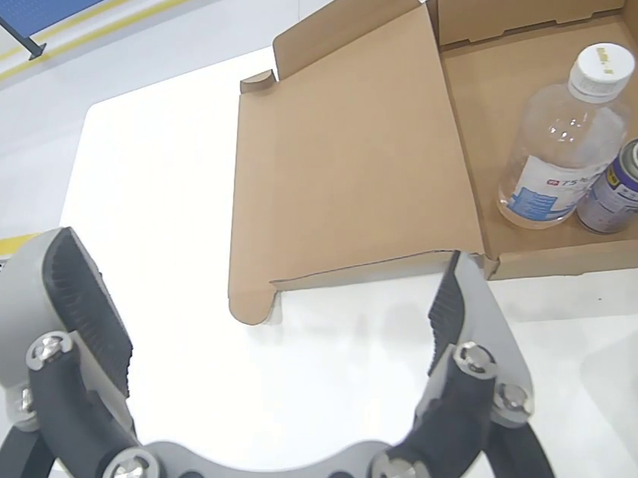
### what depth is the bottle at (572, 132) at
22.7 centimetres

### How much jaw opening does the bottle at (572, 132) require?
6.2 centimetres

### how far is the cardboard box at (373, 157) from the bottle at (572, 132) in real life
17.8 centimetres

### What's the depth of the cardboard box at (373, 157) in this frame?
38.2 centimetres

